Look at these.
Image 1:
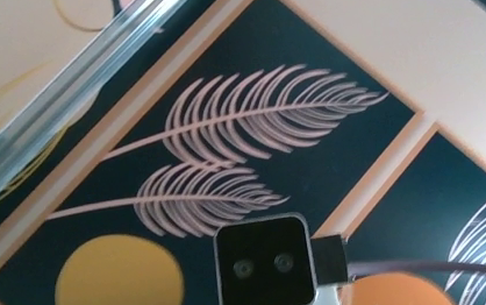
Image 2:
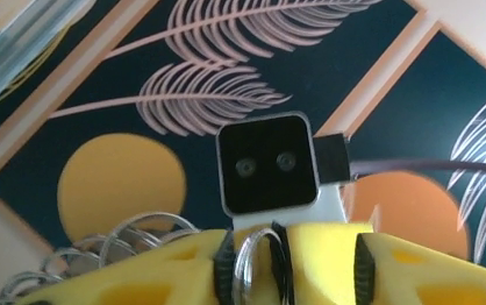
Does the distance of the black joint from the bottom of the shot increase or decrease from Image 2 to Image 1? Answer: decrease
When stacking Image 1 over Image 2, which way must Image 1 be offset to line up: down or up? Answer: up
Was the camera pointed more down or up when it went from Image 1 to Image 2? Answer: down
